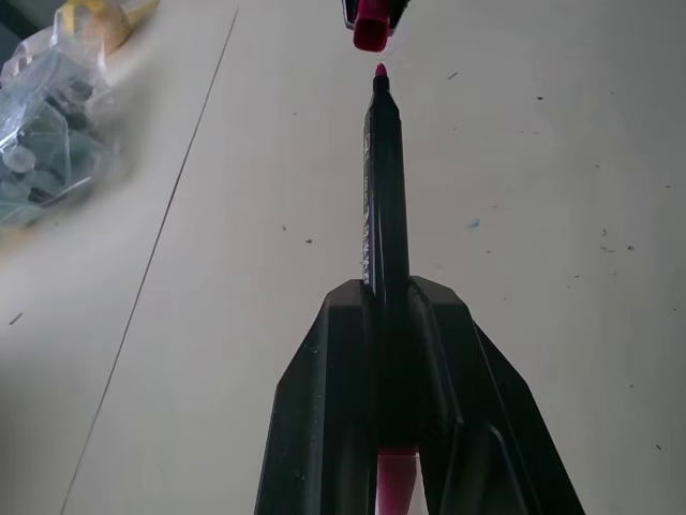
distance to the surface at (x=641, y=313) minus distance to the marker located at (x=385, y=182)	3 centimetres
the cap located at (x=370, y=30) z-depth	12 centimetres
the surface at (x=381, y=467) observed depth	7 centimetres
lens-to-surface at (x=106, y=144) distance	34 centimetres
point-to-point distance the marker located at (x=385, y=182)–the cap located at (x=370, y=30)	5 centimetres
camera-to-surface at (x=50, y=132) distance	32 centimetres
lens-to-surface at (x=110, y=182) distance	35 centimetres
